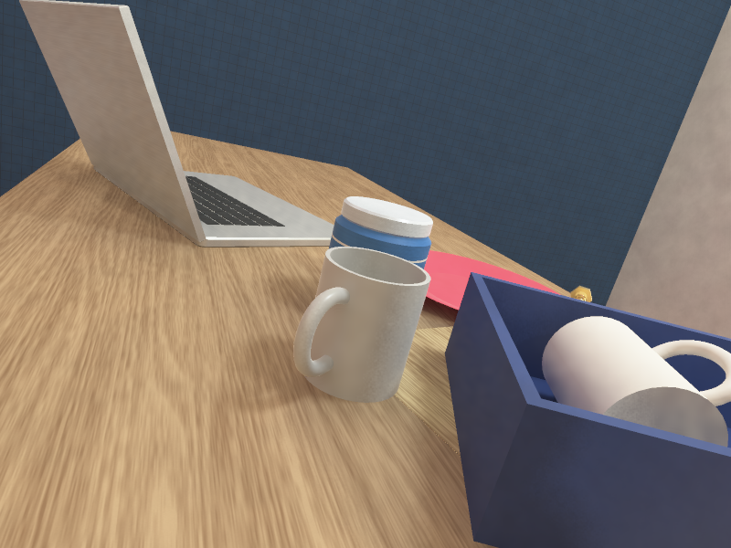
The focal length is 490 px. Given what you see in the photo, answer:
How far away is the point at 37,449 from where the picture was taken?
21.7 centimetres

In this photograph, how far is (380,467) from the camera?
0.261 meters

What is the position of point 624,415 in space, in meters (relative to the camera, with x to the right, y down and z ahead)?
(0.142, 0.077, 0.269)

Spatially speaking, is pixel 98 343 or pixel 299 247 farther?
pixel 299 247

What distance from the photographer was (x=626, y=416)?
0.269 meters

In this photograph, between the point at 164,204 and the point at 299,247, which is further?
the point at 299,247

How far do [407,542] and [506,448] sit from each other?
0.198ft

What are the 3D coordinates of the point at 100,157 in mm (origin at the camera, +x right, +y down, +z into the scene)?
(-371, -163, 687)

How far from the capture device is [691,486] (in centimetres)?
21.0

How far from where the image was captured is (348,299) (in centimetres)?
29.5

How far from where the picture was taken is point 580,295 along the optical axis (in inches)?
25.58

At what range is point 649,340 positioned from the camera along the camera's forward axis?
1.285ft

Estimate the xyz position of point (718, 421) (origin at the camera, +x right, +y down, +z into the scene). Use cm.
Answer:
(19.1, 8.0, 26.6)

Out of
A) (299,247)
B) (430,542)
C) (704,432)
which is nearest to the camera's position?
(430,542)

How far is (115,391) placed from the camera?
0.879 feet

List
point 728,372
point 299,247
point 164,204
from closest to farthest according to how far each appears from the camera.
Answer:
point 728,372, point 164,204, point 299,247

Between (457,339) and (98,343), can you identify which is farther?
(457,339)

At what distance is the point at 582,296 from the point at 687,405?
15.76 inches

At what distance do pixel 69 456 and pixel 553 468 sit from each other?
0.698 feet

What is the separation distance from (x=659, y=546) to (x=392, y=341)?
0.540 feet

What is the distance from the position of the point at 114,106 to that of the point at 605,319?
0.517 m

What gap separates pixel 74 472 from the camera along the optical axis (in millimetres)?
210

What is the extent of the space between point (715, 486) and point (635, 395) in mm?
62
